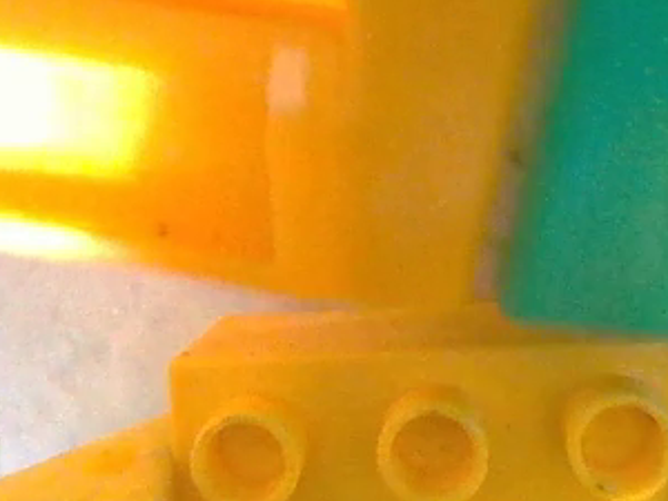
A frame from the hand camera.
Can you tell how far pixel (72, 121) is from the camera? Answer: 0.062 meters.
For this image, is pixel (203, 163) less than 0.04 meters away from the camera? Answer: No.
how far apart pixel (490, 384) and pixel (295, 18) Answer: 0.037 meters.
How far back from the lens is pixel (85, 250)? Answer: 0.070 meters.
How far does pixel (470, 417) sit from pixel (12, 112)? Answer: 0.042 meters.
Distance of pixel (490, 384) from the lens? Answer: 0.075 meters.
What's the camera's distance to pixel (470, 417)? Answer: 0.074 meters.
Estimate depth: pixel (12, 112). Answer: 0.063 meters.
